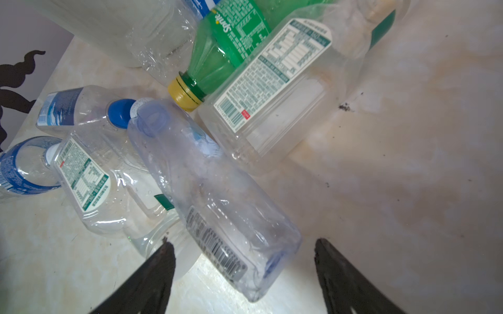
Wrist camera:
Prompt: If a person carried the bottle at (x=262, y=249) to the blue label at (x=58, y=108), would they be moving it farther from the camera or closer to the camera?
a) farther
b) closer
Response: a) farther

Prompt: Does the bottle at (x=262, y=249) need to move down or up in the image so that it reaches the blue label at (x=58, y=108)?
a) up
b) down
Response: a) up

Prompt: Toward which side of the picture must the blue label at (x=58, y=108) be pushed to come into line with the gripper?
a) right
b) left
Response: a) right

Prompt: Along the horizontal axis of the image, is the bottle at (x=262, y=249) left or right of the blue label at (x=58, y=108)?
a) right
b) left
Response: a) right

